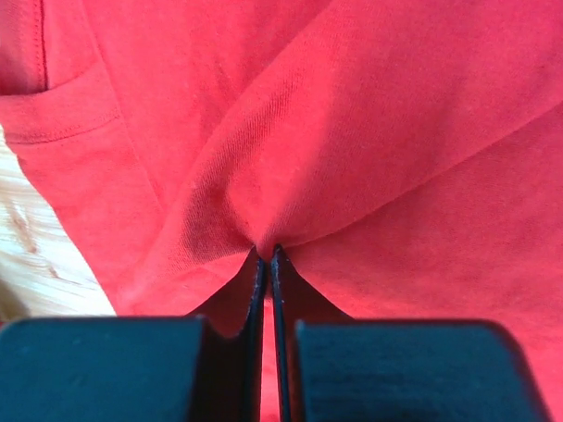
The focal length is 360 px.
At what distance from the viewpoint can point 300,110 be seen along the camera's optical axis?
117 millimetres

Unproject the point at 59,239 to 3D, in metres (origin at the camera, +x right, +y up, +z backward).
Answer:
(-0.130, -0.017, -0.205)

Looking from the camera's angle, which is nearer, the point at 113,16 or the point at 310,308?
the point at 310,308

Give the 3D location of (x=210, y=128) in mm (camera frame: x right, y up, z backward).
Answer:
(-27, 31, -134)

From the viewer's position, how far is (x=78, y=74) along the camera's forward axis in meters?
0.146

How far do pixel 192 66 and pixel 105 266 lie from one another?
4.45 inches

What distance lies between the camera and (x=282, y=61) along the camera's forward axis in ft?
0.370

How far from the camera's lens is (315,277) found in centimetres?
14.6

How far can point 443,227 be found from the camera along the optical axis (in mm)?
120

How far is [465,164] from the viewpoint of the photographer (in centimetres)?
11.0

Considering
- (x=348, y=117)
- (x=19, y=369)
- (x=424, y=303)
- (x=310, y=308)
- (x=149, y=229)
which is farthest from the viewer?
(x=149, y=229)

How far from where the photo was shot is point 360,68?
10.5 centimetres

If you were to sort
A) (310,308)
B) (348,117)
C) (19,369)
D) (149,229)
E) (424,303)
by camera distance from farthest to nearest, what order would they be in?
(149,229), (424,303), (348,117), (310,308), (19,369)

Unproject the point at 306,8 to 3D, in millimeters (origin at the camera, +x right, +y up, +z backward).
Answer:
(7, 60, -106)

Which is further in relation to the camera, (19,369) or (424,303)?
(424,303)

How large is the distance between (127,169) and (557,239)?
0.161 meters

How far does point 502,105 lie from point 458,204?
0.031 metres

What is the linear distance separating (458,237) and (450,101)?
4.4 cm

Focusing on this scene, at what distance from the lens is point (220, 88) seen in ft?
0.420

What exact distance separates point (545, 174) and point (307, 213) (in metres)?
0.072

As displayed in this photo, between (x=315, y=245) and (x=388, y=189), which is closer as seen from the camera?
(x=388, y=189)

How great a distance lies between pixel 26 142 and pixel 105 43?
0.063 metres

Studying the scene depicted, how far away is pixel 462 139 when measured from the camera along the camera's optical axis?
10.6 centimetres
